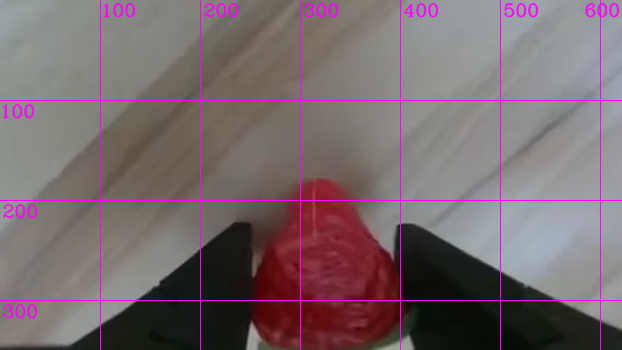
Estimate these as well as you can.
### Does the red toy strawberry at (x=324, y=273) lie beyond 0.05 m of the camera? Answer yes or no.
Yes

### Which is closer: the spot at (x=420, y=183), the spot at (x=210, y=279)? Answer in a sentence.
The nearer one is the spot at (x=210, y=279).

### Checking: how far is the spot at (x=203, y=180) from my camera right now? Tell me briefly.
Roughly 0.099 m.

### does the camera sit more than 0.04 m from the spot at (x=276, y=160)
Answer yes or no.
Yes

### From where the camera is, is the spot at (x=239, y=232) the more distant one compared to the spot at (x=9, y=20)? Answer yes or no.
Yes

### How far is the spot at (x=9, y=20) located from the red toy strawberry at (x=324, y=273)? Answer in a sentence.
It comes to 0.069 m.

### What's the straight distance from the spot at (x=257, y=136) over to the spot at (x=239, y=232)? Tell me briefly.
~0.020 m

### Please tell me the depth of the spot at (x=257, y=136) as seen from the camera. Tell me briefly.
Close to 0.098 m.

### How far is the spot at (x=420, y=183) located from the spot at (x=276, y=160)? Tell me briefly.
Looks like 0.035 m.

